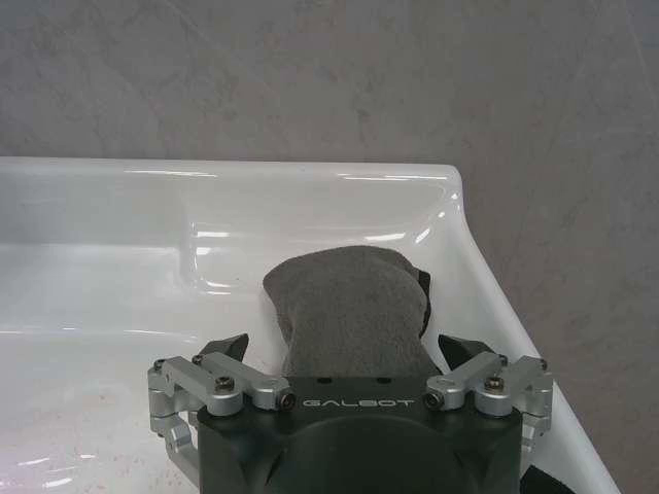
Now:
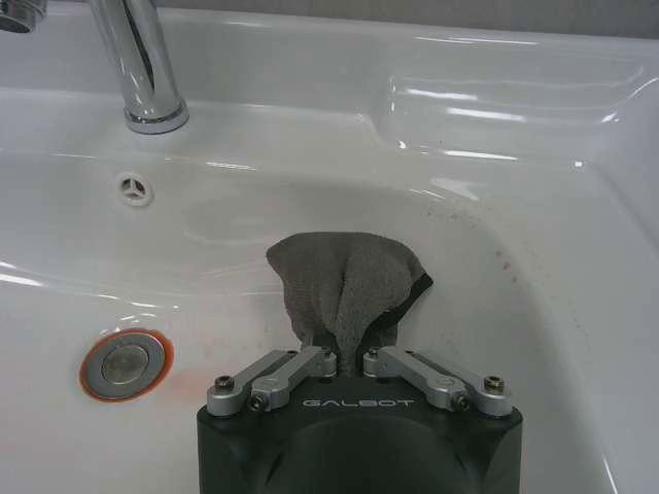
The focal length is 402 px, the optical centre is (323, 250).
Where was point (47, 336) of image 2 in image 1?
out of view
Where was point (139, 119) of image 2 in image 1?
out of view
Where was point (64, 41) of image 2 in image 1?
out of view
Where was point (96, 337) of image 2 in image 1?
out of view
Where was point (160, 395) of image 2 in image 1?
out of view
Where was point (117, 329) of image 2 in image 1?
out of view
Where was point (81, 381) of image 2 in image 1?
out of view
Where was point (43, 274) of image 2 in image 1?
out of view
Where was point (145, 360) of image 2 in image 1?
out of view
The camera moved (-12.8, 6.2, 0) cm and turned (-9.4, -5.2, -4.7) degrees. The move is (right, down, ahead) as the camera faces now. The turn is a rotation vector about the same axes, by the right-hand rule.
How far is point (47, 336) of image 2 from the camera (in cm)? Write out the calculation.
In image 1: out of view, so can't triangulate
Estimated depth ≈ 31.5 cm
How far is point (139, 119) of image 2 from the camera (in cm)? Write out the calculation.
In image 1: out of view, so can't triangulate
Estimated depth ≈ 30.6 cm
